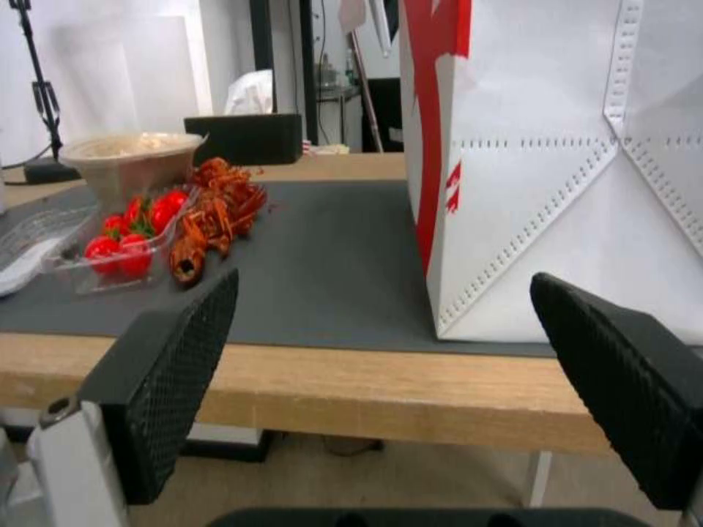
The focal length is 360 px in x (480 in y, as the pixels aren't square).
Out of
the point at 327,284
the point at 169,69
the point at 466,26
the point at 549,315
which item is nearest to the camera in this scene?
the point at 549,315

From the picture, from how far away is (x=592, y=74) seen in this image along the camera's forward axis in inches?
7.21

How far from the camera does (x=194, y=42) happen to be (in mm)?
777

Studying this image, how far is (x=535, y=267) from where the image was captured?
21.1 cm

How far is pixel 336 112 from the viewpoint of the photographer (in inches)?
74.52

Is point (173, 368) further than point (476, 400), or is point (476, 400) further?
point (476, 400)

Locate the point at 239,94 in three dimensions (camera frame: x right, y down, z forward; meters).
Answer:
(-0.247, -0.279, 0.770)

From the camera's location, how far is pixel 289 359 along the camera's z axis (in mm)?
227

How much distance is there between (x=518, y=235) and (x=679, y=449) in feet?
0.488

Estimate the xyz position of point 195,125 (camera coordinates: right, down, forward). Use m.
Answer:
(-0.328, -0.219, 0.736)

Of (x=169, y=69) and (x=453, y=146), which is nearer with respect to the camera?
(x=453, y=146)

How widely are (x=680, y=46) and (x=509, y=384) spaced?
0.154m

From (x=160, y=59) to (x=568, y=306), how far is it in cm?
91.0

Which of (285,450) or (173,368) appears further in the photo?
(285,450)

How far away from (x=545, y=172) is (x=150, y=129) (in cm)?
89.9

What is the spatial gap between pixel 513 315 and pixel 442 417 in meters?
0.070

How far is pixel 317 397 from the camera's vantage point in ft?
0.653

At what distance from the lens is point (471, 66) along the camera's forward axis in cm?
18.2

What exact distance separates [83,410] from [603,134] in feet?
0.776

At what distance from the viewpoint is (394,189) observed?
549 mm

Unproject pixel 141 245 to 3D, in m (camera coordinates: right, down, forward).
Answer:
(-0.189, -0.013, 0.315)

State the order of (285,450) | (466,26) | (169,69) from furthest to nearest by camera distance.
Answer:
(285,450) > (169,69) > (466,26)

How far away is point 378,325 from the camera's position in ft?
0.826
